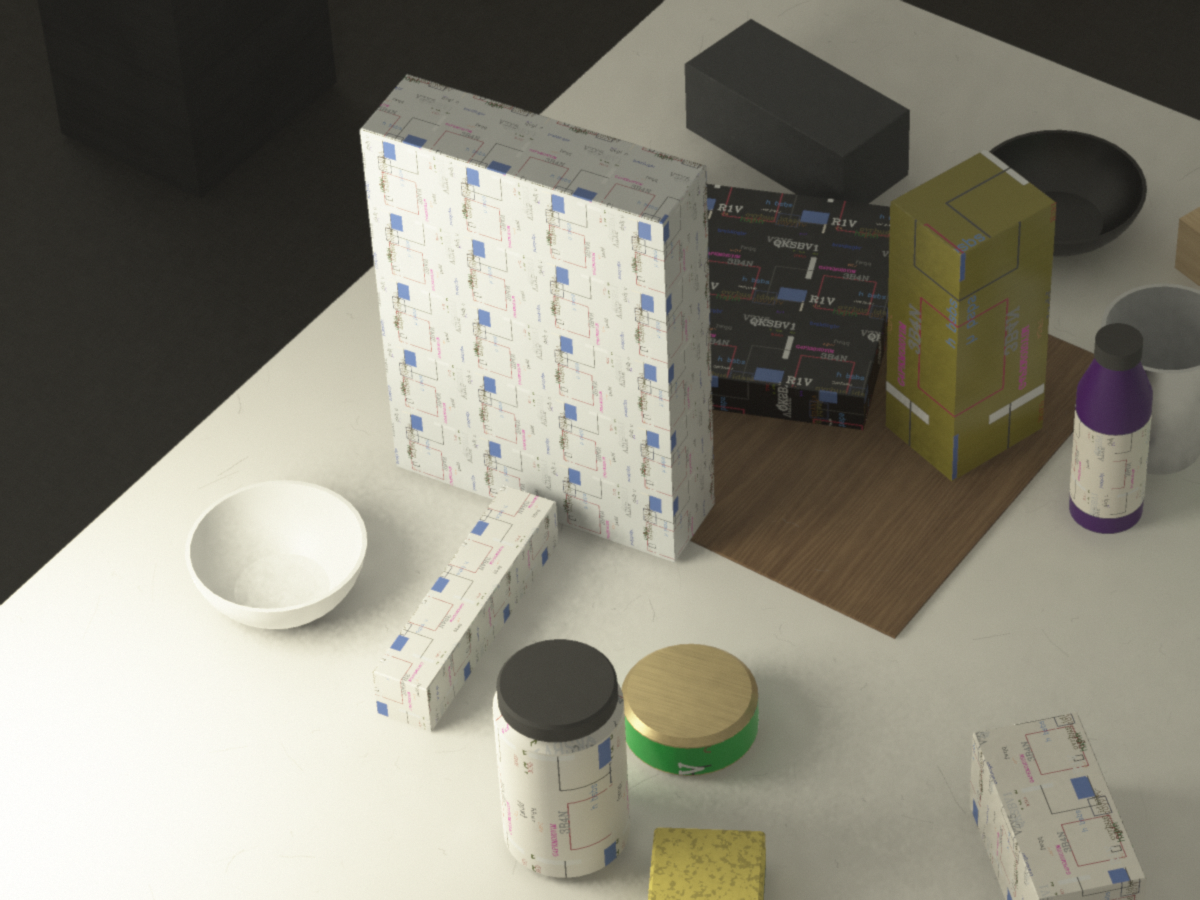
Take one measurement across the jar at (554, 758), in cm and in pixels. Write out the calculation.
Physical size ≈ 7.6 cm
Edges: (498, 763), (626, 752)
Size in the image = √((626 - 498)² + (763 - 752)²) = 128 px
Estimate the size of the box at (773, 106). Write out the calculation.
Physical size ≈ 17.4 cm
Edges: (691, 59), (900, 179)
Size in the image = √((900 - 691)² + (179 - 59)²) = 241 px
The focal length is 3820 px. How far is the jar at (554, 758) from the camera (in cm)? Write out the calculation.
Depth = focal length · physical size / size in the image = 3820 · 7.6 / 128 = 226.8 cm
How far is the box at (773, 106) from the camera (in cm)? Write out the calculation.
Depth = focal length · physical size / size in the image = 3820 · 17.4 / 241 = 275.8 cm
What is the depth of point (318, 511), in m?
2.479
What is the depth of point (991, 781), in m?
2.247
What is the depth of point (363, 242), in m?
3.817
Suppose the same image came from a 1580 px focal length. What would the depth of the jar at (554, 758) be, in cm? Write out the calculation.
Depth = focal length · physical size / size in the image = 1580 · 7.6 / 128 = 93.8 cm
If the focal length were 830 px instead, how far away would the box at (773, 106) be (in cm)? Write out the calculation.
Depth = focal length · physical size / size in the image = 830 · 17.4 / 241 = 59.9 cm
